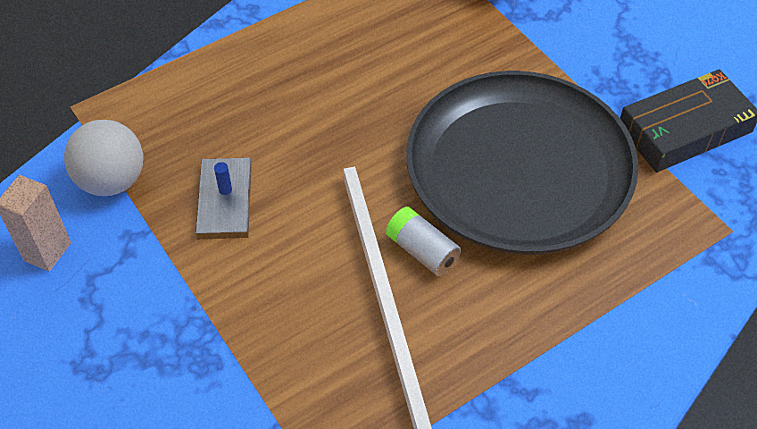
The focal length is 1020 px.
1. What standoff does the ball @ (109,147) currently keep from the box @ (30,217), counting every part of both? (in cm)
3 centimeters.
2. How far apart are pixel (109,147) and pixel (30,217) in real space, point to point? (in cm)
8 centimeters.
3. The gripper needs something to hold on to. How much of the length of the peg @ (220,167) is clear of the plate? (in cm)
3 centimeters.
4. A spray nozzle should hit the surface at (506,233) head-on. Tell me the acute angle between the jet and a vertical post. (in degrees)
1°.
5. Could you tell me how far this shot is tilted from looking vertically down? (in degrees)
36°.
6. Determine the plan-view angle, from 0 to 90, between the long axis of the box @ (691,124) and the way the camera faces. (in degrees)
64°.
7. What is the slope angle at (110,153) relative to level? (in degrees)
39°.
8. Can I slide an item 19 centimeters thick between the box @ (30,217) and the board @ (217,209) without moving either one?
No.
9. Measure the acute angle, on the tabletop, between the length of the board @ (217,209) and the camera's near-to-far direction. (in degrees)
2°.
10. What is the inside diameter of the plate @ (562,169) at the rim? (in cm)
17 centimeters.
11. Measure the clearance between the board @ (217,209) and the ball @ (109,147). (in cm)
4 centimeters.
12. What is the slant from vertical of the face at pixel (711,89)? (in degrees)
90°.
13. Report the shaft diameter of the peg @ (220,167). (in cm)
1 centimeter.
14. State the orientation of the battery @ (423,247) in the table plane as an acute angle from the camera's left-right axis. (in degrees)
45°.
